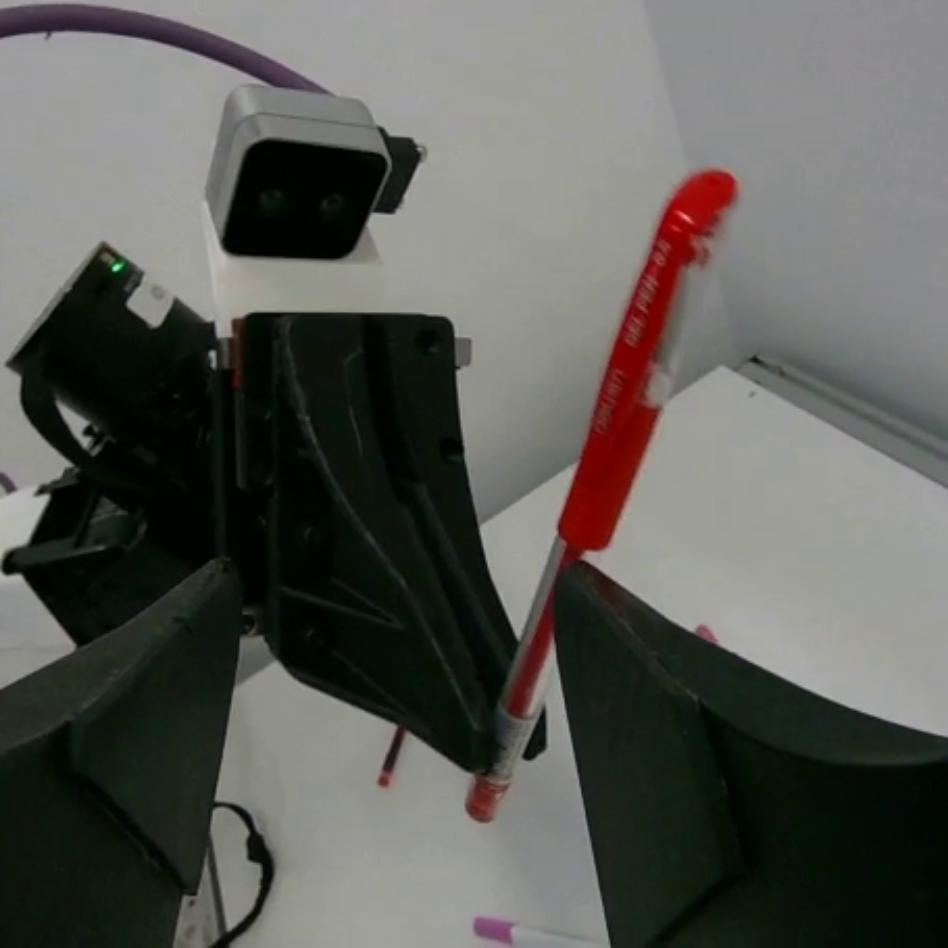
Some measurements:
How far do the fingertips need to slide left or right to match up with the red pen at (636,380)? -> 3.6 cm to the right.
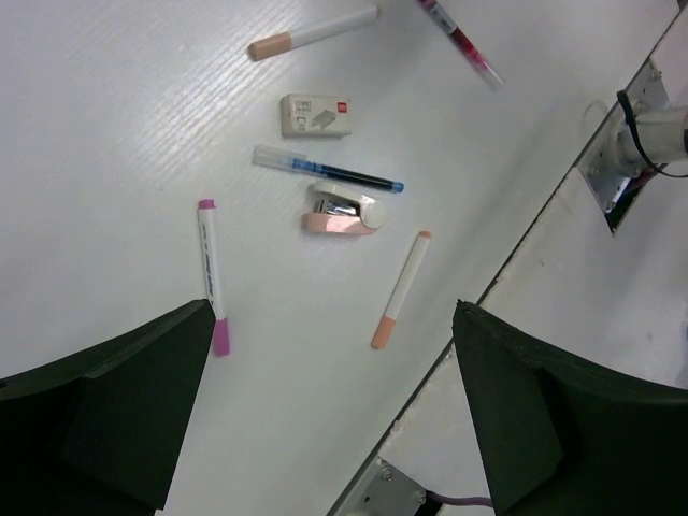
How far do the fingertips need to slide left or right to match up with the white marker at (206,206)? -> 9.8 cm to the left.
